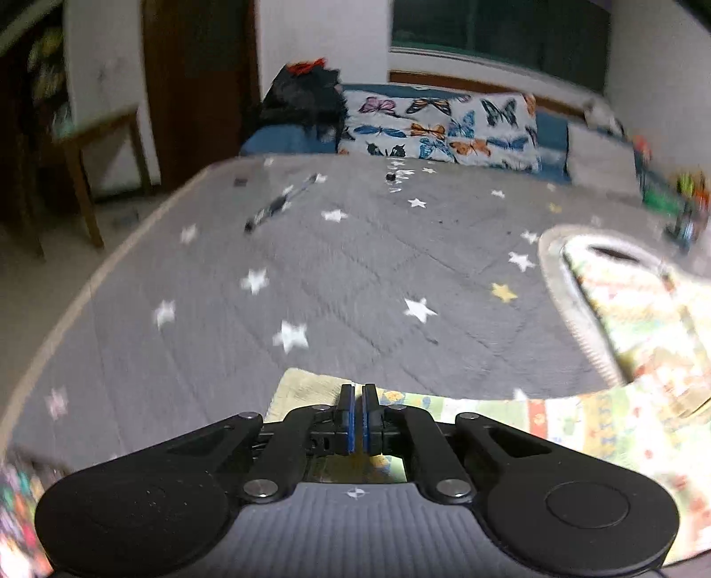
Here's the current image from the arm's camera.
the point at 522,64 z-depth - 6.3 feet
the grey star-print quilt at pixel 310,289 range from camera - 0.8 feet
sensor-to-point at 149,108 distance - 5.4 feet
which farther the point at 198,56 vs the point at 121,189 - the point at 121,189
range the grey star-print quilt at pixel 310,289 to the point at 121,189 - 9.1 feet
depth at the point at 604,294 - 0.8 feet
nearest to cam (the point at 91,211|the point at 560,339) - the point at 560,339
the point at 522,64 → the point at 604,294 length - 9.4 feet
